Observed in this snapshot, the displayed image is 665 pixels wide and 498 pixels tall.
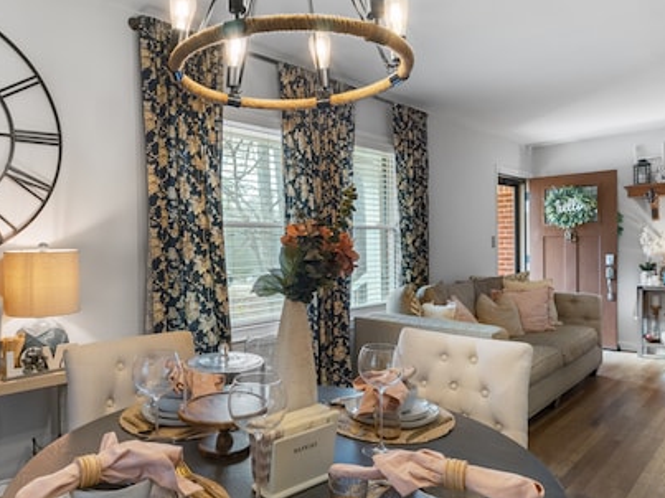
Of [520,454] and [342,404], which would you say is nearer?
[520,454]

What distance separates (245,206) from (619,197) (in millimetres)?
5069

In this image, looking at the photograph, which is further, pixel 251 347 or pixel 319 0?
pixel 319 0

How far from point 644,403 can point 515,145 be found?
11.2ft

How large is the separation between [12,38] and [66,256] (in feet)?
3.50

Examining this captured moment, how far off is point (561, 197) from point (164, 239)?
5.39m

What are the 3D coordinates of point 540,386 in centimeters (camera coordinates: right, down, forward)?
(147, 99, 369)

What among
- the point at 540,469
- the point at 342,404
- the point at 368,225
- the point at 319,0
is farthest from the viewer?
the point at 368,225

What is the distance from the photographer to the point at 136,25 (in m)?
2.53

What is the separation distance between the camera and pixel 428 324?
340 centimetres

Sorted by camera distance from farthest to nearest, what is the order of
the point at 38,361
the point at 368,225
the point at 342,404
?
the point at 368,225, the point at 38,361, the point at 342,404

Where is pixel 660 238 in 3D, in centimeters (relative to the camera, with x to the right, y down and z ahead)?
(373, -12, 608)

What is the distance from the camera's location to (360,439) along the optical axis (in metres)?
1.31

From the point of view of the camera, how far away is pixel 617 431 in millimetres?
3647

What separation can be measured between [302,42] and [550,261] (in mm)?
4769

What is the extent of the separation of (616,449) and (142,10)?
3.92 m

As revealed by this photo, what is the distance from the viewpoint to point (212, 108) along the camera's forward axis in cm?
281

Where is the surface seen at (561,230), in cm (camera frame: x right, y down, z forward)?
(283, -23, 650)

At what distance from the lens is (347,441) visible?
51.4 inches

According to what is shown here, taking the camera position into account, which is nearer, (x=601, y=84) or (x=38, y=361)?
(x=38, y=361)

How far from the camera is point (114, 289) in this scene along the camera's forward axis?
2.49 meters

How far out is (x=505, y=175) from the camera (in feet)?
20.9

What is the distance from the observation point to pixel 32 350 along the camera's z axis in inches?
77.0
